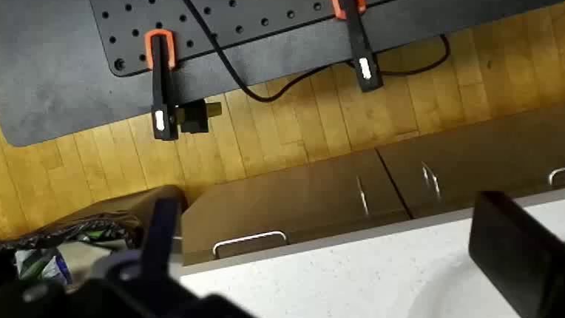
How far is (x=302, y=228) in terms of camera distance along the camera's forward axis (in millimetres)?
779

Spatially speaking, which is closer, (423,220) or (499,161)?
(423,220)

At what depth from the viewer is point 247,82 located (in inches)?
22.40

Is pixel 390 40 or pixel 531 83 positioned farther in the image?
pixel 531 83

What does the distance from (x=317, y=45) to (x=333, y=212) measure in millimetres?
345

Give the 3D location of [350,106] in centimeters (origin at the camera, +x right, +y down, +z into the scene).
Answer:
(17.1, -13.7, 142.9)

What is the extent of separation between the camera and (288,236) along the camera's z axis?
73.5 cm

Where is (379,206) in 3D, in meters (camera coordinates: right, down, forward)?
(0.143, 0.071, 0.828)

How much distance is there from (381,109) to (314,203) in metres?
0.57

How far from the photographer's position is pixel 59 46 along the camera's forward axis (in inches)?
23.03

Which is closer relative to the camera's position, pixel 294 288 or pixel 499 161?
pixel 294 288

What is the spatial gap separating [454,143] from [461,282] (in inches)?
23.50

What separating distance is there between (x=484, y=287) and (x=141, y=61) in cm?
44.0

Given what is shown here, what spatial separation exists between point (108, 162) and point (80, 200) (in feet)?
0.51

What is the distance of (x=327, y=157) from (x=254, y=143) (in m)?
0.20

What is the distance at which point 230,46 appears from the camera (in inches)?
22.12

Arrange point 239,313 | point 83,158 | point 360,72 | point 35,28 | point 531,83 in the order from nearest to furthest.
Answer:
point 239,313 < point 360,72 < point 35,28 < point 531,83 < point 83,158

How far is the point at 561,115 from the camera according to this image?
3.857 ft

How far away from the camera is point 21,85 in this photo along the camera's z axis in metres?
0.60

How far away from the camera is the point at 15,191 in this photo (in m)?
1.59

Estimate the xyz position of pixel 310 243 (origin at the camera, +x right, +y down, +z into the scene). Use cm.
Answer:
(3.1, 9.7, 62.8)

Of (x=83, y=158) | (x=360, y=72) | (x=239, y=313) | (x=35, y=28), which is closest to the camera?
(x=239, y=313)

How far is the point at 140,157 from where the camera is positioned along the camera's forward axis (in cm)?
151.9
